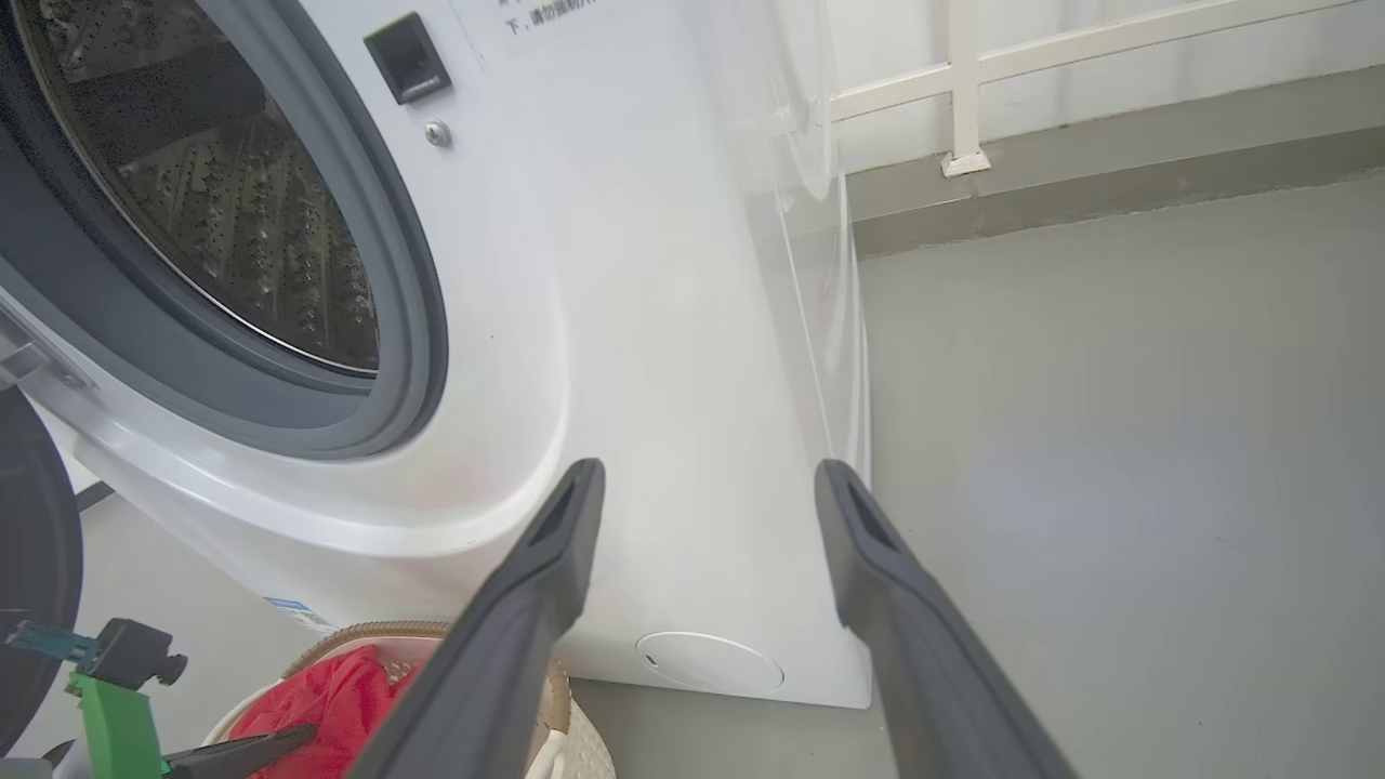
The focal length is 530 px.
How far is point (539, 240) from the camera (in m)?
0.168
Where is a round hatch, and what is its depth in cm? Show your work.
Location: (708, 663)
Opposite edges: (636, 654), (784, 672)
Apparent size = √((784 − 636)² + (672 − 654)²) = 149 px
Actual size ≈ 9.9 cm
Depth = focal length × actual size / apparent size = 530 × 9.9 / 149 = 35.2 cm
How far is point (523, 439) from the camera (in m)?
0.248
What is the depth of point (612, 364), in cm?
18.8
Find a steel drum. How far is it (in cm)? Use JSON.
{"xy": [216, 196], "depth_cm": 42.4}
